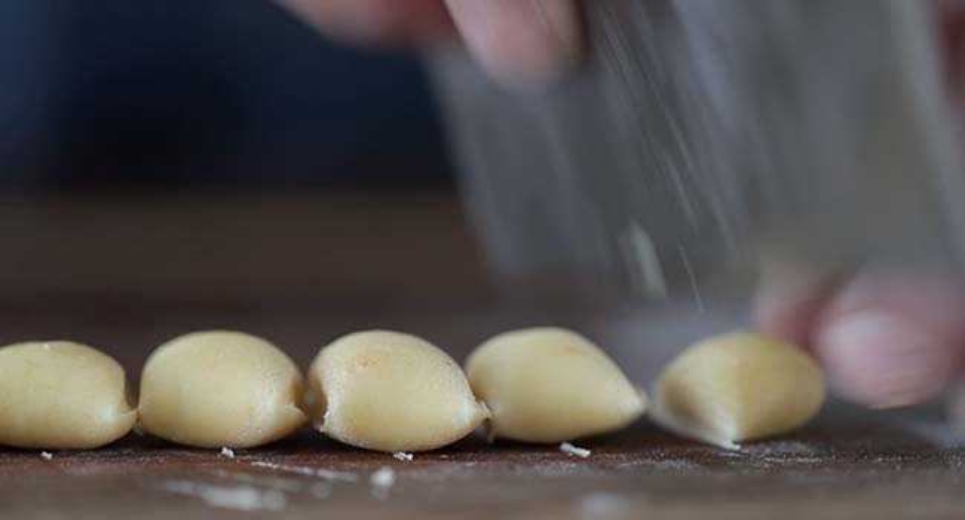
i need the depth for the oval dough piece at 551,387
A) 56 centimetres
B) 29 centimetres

B)

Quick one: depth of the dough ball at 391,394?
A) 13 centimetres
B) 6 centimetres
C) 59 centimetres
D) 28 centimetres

D)

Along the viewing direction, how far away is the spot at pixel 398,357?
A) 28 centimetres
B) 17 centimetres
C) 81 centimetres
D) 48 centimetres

A)

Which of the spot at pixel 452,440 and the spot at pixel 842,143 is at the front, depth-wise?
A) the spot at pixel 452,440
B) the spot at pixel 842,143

A)

